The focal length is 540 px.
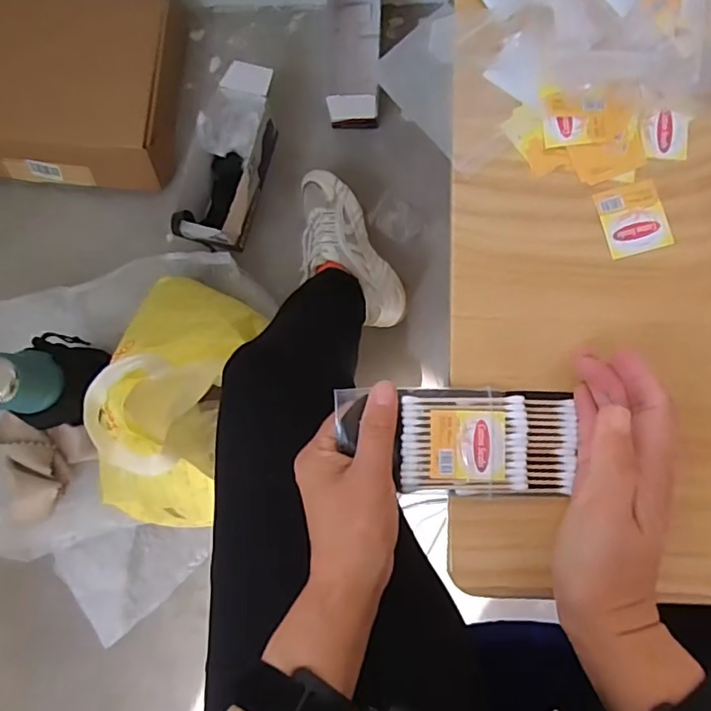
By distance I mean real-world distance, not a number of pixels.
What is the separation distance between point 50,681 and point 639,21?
1240 mm

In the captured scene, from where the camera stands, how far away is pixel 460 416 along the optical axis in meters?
0.315

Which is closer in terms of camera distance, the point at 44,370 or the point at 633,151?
the point at 633,151

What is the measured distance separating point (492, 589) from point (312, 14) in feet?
3.091

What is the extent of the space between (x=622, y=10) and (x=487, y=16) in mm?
80

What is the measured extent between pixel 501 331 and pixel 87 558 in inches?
29.53

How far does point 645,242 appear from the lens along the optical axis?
0.334m

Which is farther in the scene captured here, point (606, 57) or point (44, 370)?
point (44, 370)

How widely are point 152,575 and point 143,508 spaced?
14.9 centimetres

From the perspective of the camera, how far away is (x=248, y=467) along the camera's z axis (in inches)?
17.87

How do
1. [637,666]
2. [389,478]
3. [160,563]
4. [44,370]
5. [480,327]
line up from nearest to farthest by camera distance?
1. [637,666]
2. [389,478]
3. [480,327]
4. [44,370]
5. [160,563]

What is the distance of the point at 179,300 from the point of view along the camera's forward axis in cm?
71.8

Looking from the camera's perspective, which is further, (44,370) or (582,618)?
(44,370)

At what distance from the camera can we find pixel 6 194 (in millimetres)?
937

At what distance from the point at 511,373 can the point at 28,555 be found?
0.775m

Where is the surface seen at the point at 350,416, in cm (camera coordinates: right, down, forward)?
(-0.3, 3.6, 32.1)

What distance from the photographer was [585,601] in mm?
243

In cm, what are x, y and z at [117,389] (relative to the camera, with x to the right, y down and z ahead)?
(-23.3, 3.4, 53.2)

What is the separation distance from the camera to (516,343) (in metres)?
0.328

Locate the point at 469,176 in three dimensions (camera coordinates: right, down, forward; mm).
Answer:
(71, -112, 341)

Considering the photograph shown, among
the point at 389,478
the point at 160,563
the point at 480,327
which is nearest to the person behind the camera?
the point at 389,478

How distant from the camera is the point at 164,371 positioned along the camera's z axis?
0.528 m

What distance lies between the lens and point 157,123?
33.76 inches
